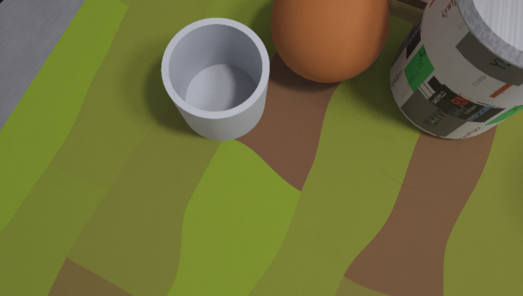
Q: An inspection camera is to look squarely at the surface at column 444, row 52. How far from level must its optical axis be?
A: 0 deg
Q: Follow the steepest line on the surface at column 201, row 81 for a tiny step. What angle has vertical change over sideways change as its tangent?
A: 0 deg
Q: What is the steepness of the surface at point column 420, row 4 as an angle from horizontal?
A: 89 deg
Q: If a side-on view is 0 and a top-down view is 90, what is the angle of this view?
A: 76 deg
